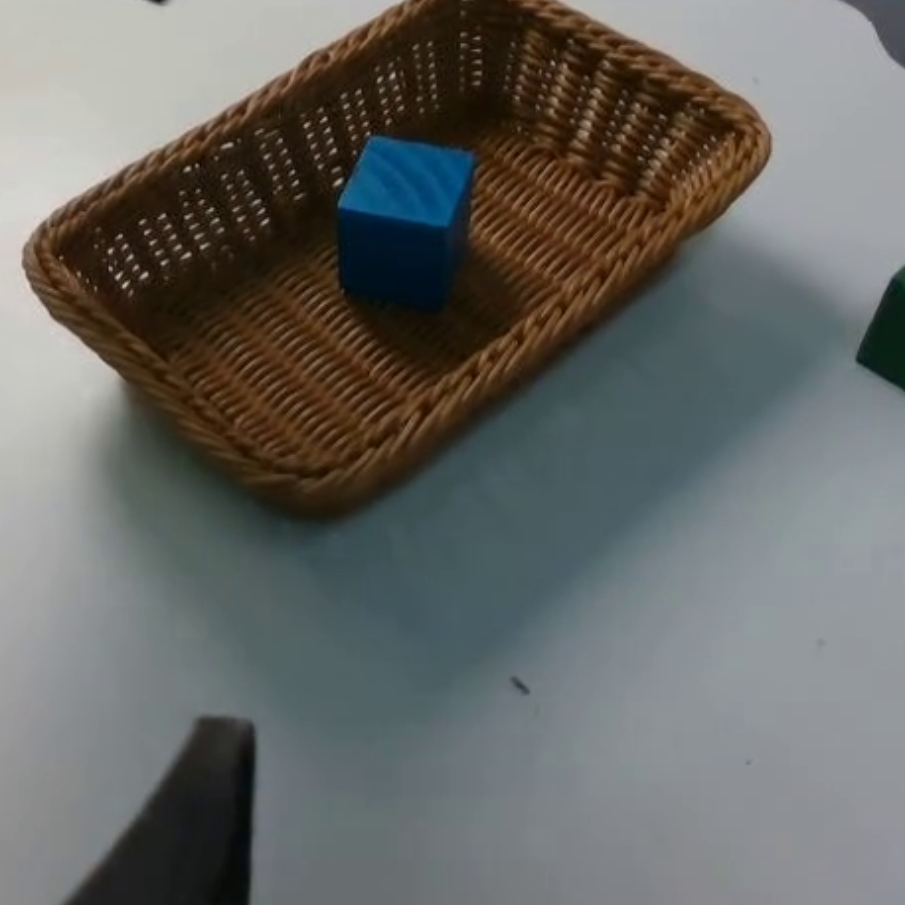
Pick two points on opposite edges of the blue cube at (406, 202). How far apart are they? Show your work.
Actual size ≈ 7.0 cm
Endpoints: (390, 300), (416, 142)
Size in pixels = sqrt((416 - 390)^2 + (300 - 142)^2) = 160 px
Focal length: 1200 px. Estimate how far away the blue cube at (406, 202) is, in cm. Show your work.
Depth = focal length * actual size / size in pixels = 1200 * 7.0 / 160 = 52.5 cm
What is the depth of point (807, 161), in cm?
62.3
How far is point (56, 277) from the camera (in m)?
0.499
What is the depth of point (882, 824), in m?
0.415
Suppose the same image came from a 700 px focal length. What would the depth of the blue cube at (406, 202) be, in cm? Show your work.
Depth = focal length * actual size / size in pixels = 700 * 7.0 / 160 = 30.6 cm
